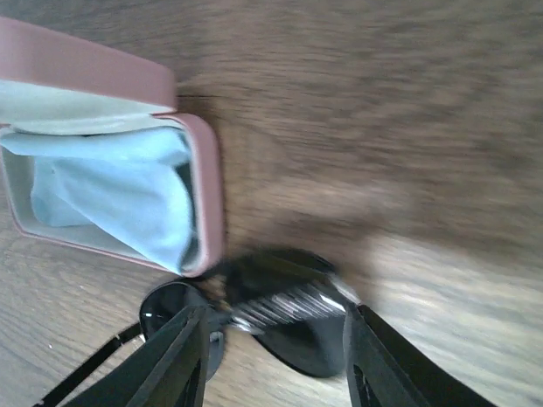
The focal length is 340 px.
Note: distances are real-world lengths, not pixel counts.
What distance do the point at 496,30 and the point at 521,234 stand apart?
57mm

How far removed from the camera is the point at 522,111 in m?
0.092

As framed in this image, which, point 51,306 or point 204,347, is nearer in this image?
point 204,347

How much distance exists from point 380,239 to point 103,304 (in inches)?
7.37

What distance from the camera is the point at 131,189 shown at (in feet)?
0.525

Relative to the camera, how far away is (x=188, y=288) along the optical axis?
0.554 feet

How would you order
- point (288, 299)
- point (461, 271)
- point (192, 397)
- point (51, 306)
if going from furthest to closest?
1. point (51, 306)
2. point (288, 299)
3. point (461, 271)
4. point (192, 397)

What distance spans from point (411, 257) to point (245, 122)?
0.079 meters

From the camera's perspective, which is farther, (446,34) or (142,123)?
(142,123)

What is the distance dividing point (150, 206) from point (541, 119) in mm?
144

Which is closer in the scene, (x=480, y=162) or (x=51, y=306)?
(x=480, y=162)

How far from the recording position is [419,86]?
10.2 cm

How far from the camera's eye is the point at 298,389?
0.155 metres

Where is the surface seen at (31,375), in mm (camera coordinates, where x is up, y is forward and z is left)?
(-160, 313, 222)

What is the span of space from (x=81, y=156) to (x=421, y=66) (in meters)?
0.156

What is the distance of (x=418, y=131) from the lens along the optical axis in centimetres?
10.6

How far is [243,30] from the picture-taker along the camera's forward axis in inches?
4.98

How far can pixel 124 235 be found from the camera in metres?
0.166

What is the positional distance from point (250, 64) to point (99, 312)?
191 millimetres

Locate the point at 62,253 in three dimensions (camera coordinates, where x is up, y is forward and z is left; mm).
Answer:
(-35, 232, 144)

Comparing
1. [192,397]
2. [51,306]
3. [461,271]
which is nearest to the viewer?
[192,397]

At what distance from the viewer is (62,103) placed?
0.109 m

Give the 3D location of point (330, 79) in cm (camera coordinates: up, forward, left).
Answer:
(4.2, 11.5, -2.0)
